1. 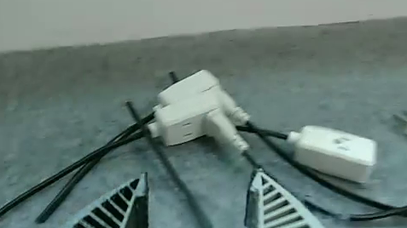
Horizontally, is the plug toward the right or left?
right

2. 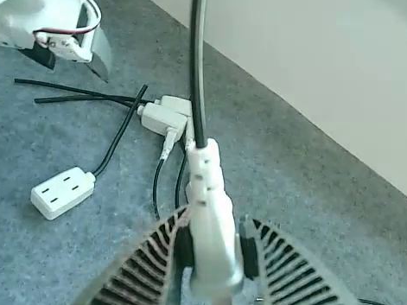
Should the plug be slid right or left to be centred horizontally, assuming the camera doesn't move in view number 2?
right

